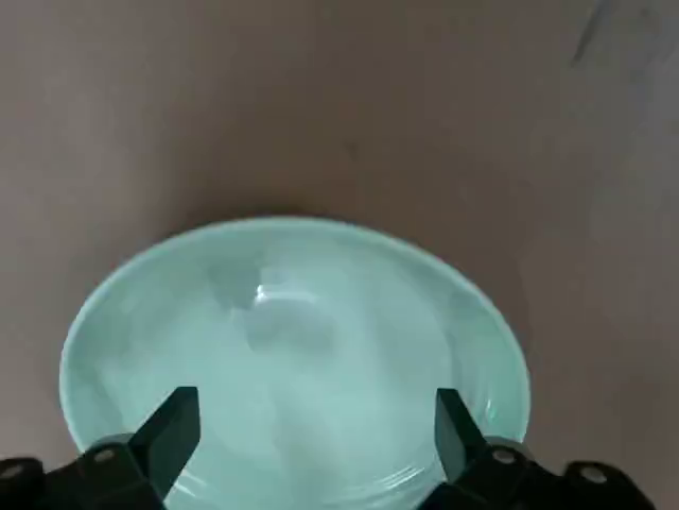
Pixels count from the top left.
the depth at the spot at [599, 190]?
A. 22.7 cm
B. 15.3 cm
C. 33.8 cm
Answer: B
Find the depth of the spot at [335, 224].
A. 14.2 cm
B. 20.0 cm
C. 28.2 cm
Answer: A
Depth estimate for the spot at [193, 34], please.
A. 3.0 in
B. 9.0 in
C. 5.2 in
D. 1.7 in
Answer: C
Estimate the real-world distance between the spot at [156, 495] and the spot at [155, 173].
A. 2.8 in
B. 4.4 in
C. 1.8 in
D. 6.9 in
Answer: B
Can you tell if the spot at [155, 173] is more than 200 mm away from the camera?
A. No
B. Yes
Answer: A
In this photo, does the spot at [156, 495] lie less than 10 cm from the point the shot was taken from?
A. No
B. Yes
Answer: B
